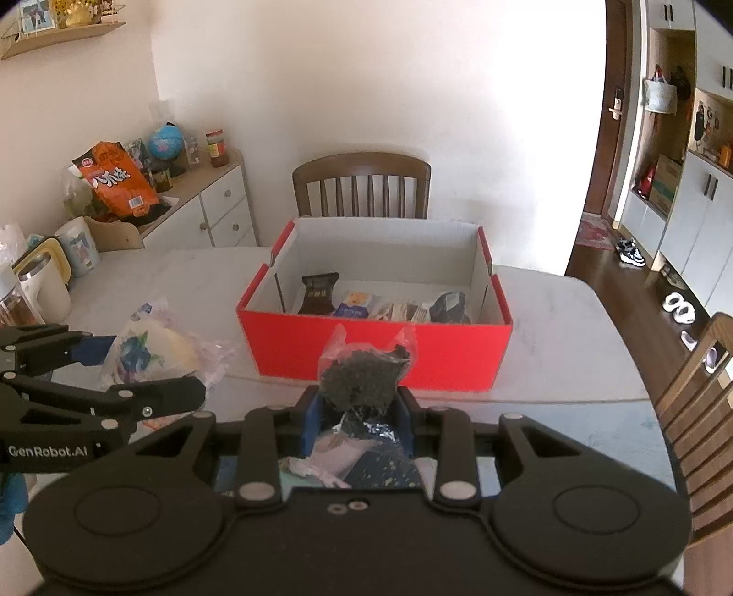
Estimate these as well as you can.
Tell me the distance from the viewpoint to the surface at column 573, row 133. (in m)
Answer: About 0.851 m
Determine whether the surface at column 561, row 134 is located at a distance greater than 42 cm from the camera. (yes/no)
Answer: Yes
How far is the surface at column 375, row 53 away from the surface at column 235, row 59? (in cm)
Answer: About 49.3 cm
